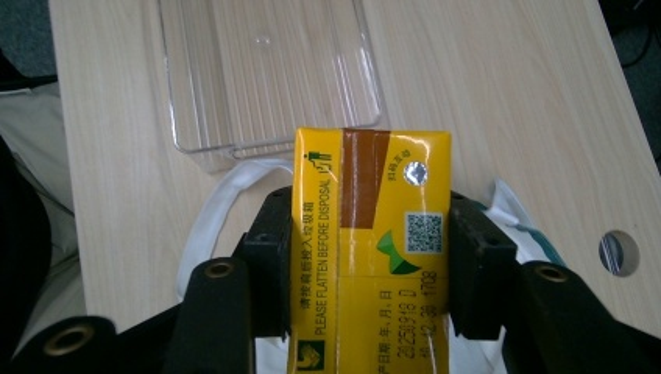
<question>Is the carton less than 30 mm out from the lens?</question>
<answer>no</answer>
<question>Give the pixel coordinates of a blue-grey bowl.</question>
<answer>not in view</answer>
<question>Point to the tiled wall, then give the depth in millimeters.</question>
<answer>not found</answer>
